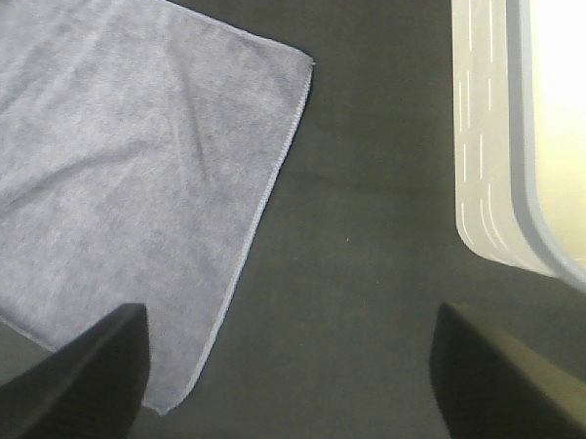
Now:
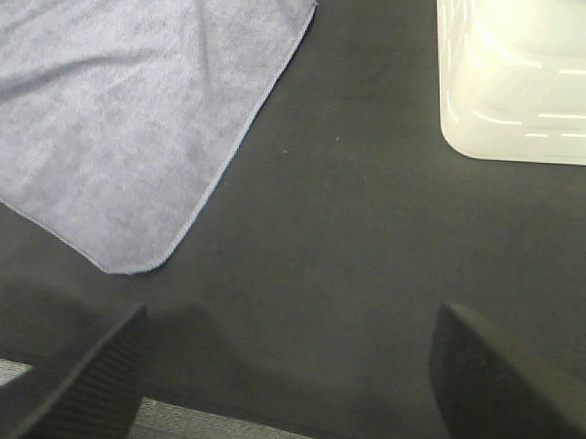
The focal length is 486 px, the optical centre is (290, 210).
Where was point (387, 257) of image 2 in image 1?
[403, 370]
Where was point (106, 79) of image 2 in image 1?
[101, 182]
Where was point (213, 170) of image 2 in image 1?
[225, 284]
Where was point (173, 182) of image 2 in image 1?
[188, 300]
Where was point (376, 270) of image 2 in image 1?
[393, 385]
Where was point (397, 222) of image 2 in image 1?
[412, 333]
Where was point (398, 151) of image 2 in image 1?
[411, 251]
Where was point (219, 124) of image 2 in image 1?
[225, 229]
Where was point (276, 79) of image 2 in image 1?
[278, 170]
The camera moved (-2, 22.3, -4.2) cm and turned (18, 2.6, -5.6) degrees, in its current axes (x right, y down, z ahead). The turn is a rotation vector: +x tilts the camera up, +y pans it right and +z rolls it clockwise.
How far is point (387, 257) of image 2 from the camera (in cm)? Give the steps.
Same point in image 1: (403, 370)
Lens distortion: small
Without the rotation = (403, 370) rotated by (-18, -2.6, 5.6) degrees = (371, 575)
Parallax in y = 575 − 257 = 318 px
Pixels from centre = 575 − 210 = 365 px
Depth = (focal length × move down − pixels from centre × move ahead) ÷ parallax = (486 × 22.3 − 365 × (-4.2)) ÷ 318 = (10837.8 − (-1533)) ÷ 318 = 12370.8 ÷ 318 = 38.9 cm
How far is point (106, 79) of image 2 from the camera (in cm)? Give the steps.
Same point in image 1: (101, 182)
Lens distortion: small
Without the rotation = (101, 182) rotated by (-18, -2.6, 5.6) degrees = (66, 318)
Parallax in y = 318 − 79 = 239 px
Pixels from centre = 318 − 210 = 108 px
Depth = (focal length × move down − pixels from centre × move ahead) ÷ parallax = (486 × 22.3 − 108 × (-4.2)) ÷ 239 = (10837.8 − (-453.6)) ÷ 239 = 11291.4 ÷ 239 = 47.2 cm
